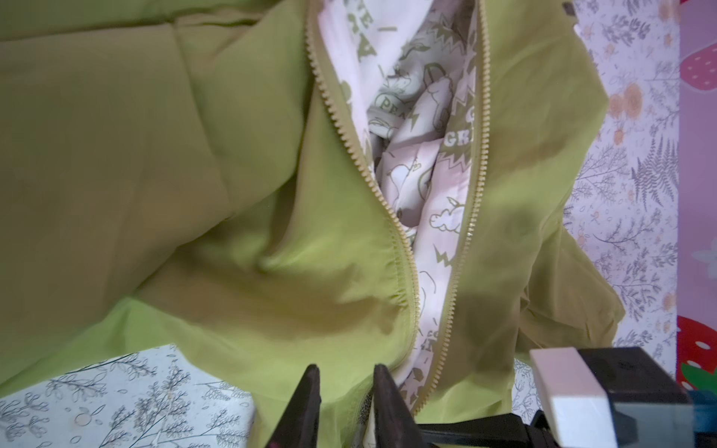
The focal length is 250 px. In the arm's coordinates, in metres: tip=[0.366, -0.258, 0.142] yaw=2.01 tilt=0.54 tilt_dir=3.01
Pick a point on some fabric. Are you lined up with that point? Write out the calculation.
Fabric: at (198, 226)
Spot straight below the gripper: (316, 326)
Error right in the picture ≈ -0.058 m
Error up in the picture ≈ 0.054 m
Picture right, in the arm's axes = (cos(yaw), sin(yaw)) = (cos(2.01), sin(2.01)) = (-0.425, 0.905)
Picture up, in the arm's axes = (-sin(yaw), cos(yaw)) = (-0.905, -0.425)
Move = error right × picture right + error up × picture up = -0.058 × (-0.425, 0.905) + 0.054 × (-0.905, -0.425) = (-0.024, -0.075) m
Target = tip + move = (0.366, -0.258) + (-0.024, -0.075) = (0.342, -0.333) m
Length of the move = √((-0.024)² + (-0.075)²) = 0.079 m
Lined up (within 0.02 m)? 0.079 ≥ 0.02, so no
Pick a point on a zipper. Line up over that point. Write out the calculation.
Zipper: at (446, 324)
Spot straight below the gripper: (316, 326)
Error right in the picture ≈ 0.109 m
Error up in the picture ≈ -0.018 m
Picture right, in the arm's axes = (cos(yaw), sin(yaw)) = (cos(2.01), sin(2.01)) = (-0.425, 0.905)
Picture up, in the arm's axes = (-sin(yaw), cos(yaw)) = (-0.905, -0.425)
Move = error right × picture right + error up × picture up = 0.109 × (-0.425, 0.905) + (-0.018) × (-0.905, -0.425) = (-0.030, 0.106) m
Target = tip + move = (0.366, -0.258) + (-0.030, 0.106) = (0.336, -0.152) m
Length of the move = √((-0.030)² + 0.106²) = 0.110 m
Lined up before moving (within 0.02 m)? 0.110 ≥ 0.02, so no
